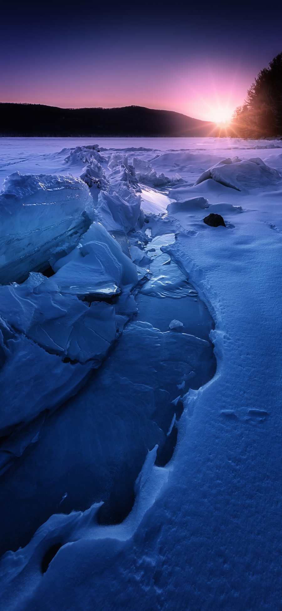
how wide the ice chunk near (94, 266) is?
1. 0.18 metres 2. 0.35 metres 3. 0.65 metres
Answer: 3. 0.65 metres
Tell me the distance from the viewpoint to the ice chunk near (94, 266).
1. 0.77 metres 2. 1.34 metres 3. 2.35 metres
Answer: 3. 2.35 metres
